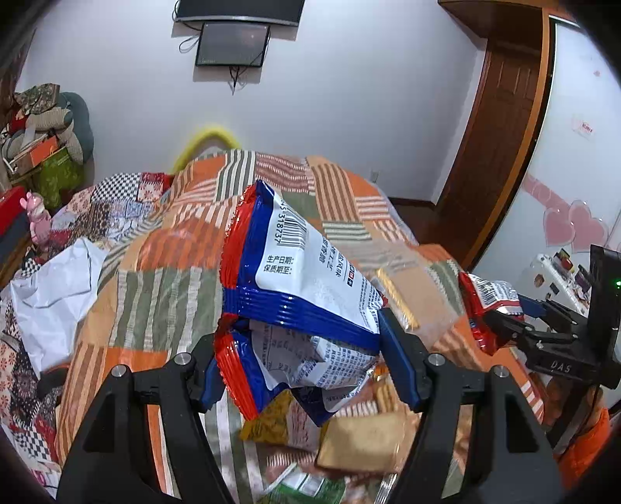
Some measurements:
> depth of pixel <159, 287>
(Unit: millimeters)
284 millimetres
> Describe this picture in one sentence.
A black gripper holds a crinkly red, white and blue snack packet above a striped, patchwork-patterned cloth with other packets on it, while another robot gripper on the right holds a red and white packet in a room with white walls and a brown door.
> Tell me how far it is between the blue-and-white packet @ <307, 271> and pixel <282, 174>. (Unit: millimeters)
687 millimetres
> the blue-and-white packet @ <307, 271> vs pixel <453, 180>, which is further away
pixel <453, 180>
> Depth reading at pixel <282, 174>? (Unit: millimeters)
717 millimetres
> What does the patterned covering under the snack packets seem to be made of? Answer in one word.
Fabric
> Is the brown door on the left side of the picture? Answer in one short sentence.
No, it is on the right side.
